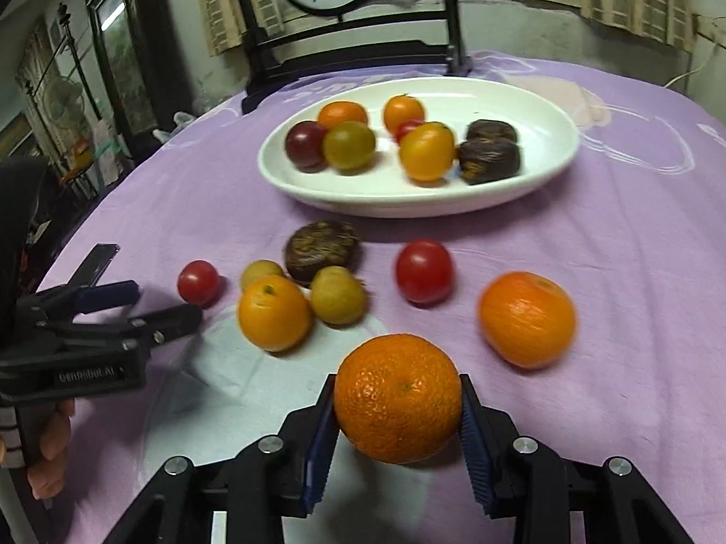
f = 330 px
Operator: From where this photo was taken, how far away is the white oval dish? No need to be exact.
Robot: About 8 in
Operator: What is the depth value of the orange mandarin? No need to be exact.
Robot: About 4 in
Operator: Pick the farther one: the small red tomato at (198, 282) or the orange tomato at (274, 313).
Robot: The small red tomato
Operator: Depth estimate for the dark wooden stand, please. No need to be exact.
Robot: About 16 in
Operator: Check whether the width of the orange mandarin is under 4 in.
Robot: Yes
